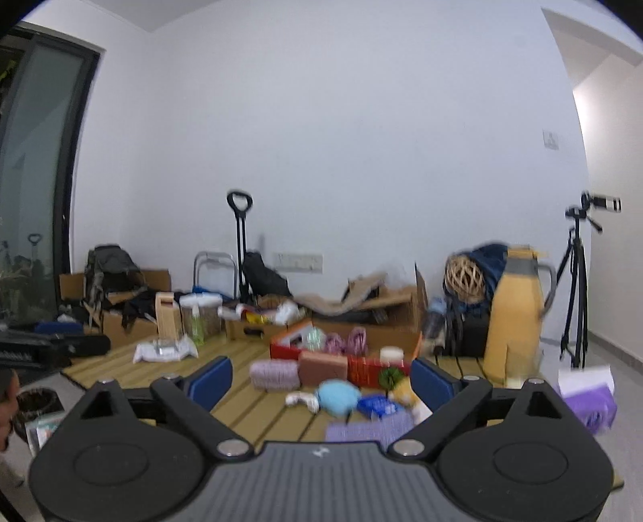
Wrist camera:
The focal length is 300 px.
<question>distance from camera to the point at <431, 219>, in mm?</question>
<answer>1228 mm, roughly.</answer>
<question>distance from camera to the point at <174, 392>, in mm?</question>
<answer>78 mm, roughly.</answer>
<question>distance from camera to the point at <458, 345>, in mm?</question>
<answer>739 mm, roughly.</answer>
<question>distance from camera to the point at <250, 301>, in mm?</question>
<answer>1198 mm, roughly.</answer>
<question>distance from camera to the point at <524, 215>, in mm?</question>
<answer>1100 mm, roughly.</answer>
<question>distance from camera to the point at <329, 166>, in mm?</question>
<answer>1319 mm, roughly.</answer>
